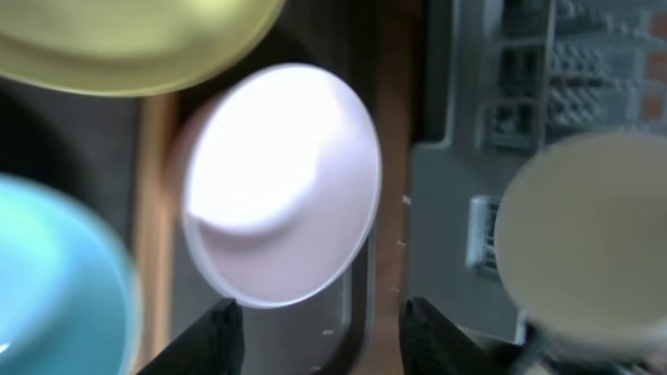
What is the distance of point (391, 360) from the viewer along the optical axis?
1.250ft

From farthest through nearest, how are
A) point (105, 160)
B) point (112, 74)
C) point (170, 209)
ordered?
point (170, 209) → point (105, 160) → point (112, 74)

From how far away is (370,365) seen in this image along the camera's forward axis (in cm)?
35.9

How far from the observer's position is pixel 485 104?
296 millimetres

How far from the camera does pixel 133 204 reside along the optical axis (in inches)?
7.67

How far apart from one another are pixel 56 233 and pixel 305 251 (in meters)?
0.125

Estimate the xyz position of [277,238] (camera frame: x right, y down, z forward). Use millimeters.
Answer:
(-34, 31, 249)

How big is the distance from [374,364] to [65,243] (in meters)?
0.275

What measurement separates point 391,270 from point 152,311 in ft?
0.672

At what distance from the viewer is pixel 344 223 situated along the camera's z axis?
0.245 meters

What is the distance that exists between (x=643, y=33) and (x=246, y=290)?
2.239 ft

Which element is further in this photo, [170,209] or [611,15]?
[611,15]

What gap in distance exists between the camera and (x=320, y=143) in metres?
0.249

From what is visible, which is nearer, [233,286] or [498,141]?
[233,286]

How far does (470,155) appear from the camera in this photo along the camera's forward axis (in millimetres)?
308

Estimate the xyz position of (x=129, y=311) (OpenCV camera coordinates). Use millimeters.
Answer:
(-79, 48, 157)

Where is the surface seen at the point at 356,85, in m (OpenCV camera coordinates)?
(0.016, -0.072, 0.287)

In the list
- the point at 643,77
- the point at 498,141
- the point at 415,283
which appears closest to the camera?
the point at 498,141

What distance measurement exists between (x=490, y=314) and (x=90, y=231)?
283mm

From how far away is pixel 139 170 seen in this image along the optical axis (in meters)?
0.194

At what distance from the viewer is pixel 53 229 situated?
6.50 inches

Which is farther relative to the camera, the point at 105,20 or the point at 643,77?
the point at 643,77

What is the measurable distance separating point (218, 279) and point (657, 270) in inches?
6.41
